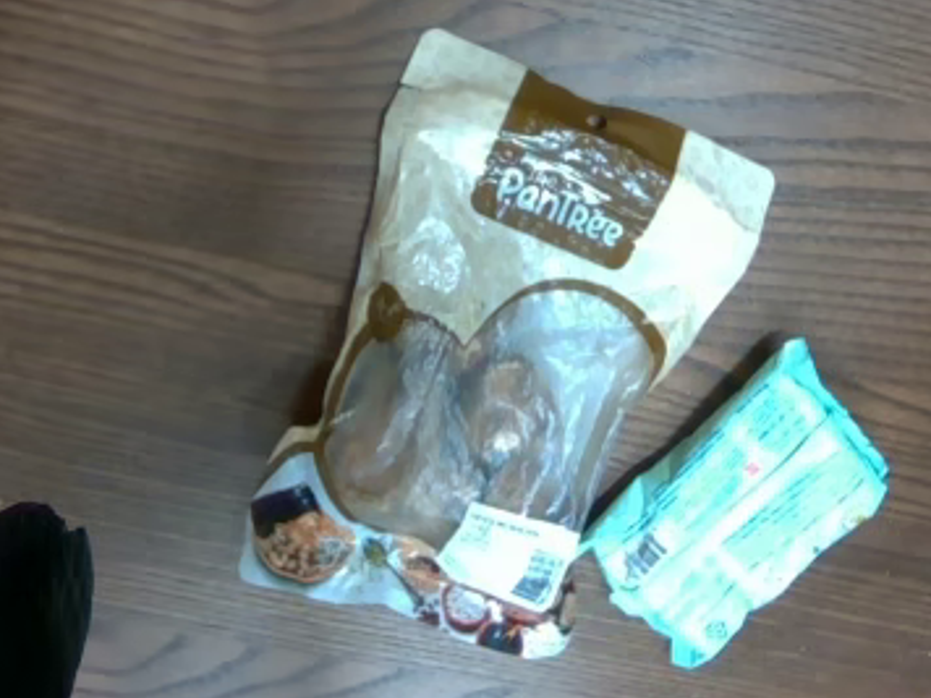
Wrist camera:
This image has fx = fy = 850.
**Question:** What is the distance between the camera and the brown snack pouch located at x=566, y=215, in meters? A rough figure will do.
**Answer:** 0.33 meters

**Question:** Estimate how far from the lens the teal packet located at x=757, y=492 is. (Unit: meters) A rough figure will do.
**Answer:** 0.34 meters

